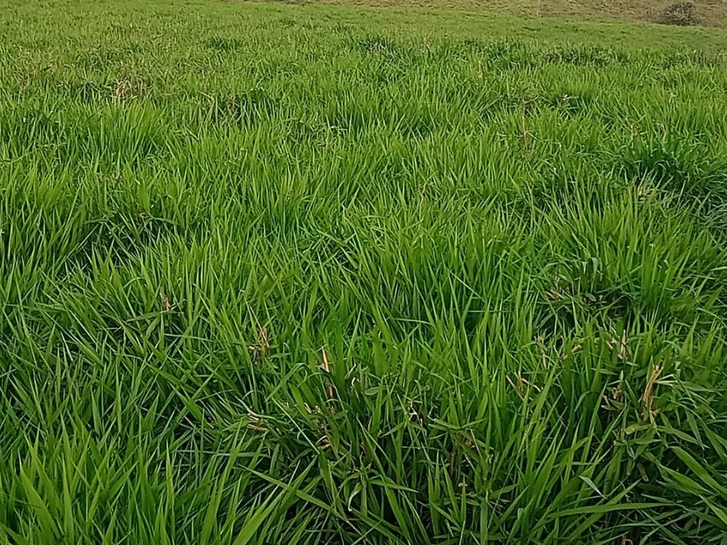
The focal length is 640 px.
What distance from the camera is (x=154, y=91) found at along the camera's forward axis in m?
4.38

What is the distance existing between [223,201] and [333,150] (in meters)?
0.77

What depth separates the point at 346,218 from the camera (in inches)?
85.7

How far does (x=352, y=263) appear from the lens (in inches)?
73.2

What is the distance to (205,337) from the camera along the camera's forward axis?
153cm

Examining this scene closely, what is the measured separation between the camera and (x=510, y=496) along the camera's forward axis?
43.9 inches

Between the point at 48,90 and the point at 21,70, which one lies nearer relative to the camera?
the point at 48,90

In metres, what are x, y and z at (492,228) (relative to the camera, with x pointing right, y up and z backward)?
(0.42, 0.14, -2.05)

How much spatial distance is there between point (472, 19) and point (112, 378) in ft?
89.5

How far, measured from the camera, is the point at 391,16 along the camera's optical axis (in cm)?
2359

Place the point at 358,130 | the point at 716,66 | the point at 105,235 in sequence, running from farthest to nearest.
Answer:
the point at 716,66 > the point at 358,130 > the point at 105,235

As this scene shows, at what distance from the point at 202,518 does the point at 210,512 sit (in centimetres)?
8

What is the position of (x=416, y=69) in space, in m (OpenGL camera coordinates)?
(0.45, 1.73, -5.43)

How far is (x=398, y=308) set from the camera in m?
1.68

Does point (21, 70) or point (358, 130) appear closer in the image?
point (358, 130)

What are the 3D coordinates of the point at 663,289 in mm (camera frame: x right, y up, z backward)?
(797, -45, -1690)

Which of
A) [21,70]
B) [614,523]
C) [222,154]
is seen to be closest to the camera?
[614,523]

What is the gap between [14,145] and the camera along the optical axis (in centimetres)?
305

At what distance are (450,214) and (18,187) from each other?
1562mm

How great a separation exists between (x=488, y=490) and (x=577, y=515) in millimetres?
175

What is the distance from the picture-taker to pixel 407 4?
29.3m

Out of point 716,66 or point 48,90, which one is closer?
point 48,90

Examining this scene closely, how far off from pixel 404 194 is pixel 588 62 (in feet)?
16.6
